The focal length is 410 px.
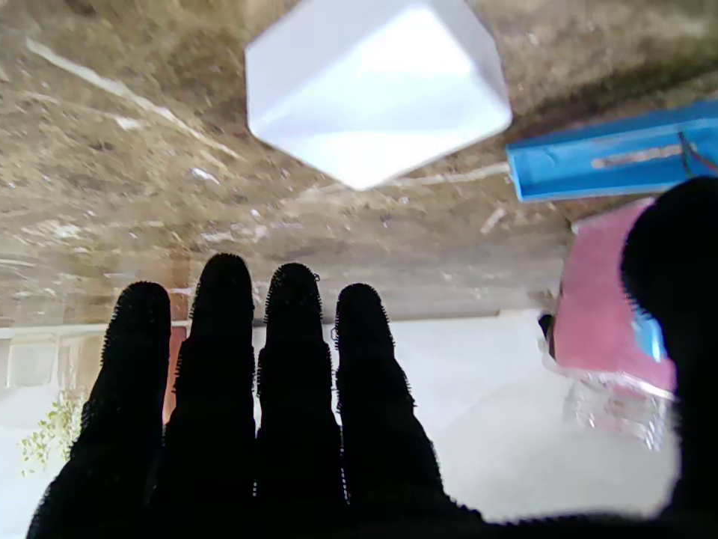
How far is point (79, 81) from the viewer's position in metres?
0.123

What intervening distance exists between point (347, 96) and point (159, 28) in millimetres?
60

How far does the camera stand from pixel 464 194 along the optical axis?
0.239 m

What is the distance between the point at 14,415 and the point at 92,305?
312mm

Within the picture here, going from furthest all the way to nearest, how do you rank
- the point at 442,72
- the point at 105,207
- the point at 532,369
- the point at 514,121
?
1. the point at 532,369
2. the point at 105,207
3. the point at 514,121
4. the point at 442,72

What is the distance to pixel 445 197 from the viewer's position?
24.0 centimetres

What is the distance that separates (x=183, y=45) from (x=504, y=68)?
106 mm

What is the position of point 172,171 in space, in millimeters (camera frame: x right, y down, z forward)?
(-87, -46, 180)

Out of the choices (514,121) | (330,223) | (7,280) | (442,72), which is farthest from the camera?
(7,280)

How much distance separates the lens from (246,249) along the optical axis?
0.286 metres

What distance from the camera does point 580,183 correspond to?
0.616 feet

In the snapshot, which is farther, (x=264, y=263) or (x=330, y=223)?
(x=264, y=263)

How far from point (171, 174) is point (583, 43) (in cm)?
16.7

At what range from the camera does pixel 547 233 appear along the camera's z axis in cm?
32.0

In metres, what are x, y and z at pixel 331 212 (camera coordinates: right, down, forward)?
(-0.017, -0.034, 0.243)

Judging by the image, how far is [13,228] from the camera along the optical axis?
21.4 centimetres

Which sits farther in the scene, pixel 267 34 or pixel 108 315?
pixel 108 315

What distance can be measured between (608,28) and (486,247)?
211 millimetres

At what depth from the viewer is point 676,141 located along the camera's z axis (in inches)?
6.50

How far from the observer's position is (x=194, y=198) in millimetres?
207

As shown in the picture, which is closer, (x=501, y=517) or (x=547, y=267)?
(x=547, y=267)

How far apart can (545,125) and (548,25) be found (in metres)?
0.057

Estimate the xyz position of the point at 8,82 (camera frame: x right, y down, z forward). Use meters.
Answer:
(-0.115, -0.062, 0.118)
